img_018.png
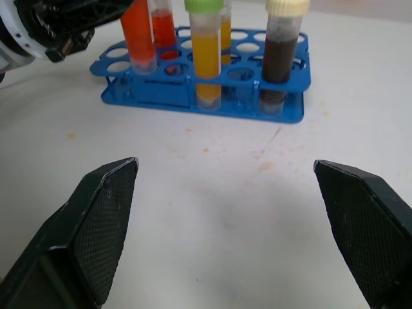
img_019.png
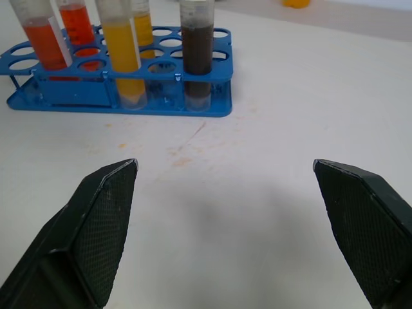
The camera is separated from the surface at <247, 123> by 26.8 centimeters.
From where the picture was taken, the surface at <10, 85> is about 31.6 centimeters away.
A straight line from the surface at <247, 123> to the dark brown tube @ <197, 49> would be 9.1 centimeters long.
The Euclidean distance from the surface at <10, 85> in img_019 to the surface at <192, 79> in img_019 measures 24.8 centimeters.
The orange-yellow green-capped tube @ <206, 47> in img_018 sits 23.7 centimeters from the camera.
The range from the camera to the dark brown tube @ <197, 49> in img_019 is 22.0 centimeters.
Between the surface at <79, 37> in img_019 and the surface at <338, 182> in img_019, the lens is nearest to the surface at <338, 182> in img_019.
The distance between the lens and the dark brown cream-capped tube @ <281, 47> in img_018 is 22.3 centimeters.
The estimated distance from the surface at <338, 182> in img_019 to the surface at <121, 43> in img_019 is 21.4 centimeters.
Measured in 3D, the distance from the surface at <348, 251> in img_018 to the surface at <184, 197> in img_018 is 15.9 centimeters.
